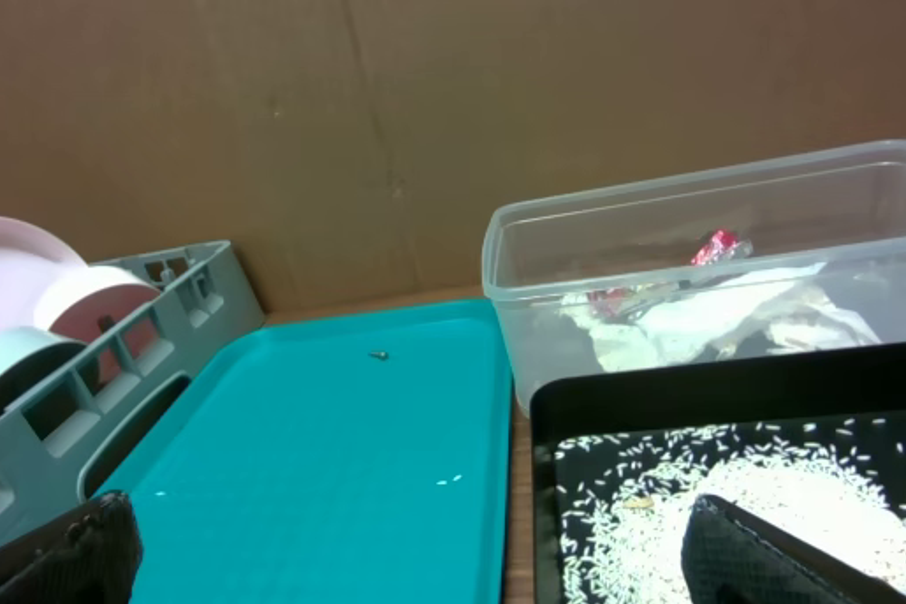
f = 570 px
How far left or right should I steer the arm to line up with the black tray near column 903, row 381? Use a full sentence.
In the left-right direction, the black tray near column 903, row 381 is displaced from the claw by 27.9cm right.

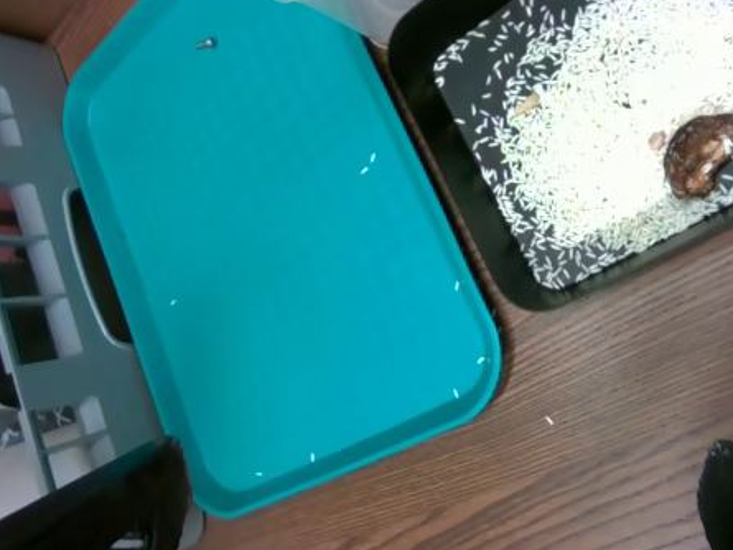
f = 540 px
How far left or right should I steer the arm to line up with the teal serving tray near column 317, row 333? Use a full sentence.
In the left-right direction, the teal serving tray near column 317, row 333 is displaced from the claw by 9.1cm left.

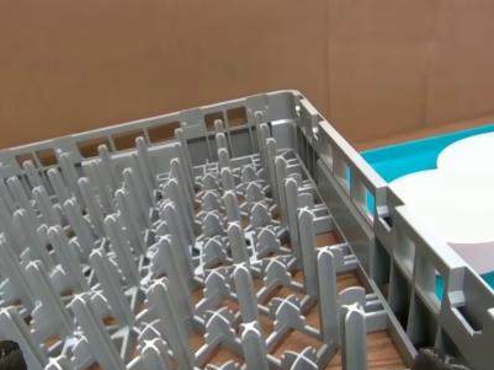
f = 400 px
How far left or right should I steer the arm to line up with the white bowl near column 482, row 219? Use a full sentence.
In the left-right direction, the white bowl near column 482, row 219 is displaced from the claw by 22.8cm right.

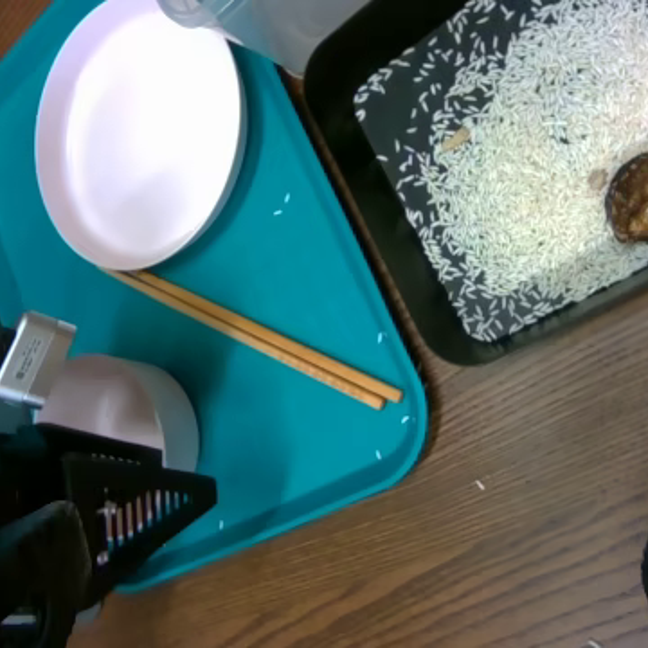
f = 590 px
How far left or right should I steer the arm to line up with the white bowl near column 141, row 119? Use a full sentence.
In the left-right direction, the white bowl near column 141, row 119 is displaced from the claw by 15.7cm left.

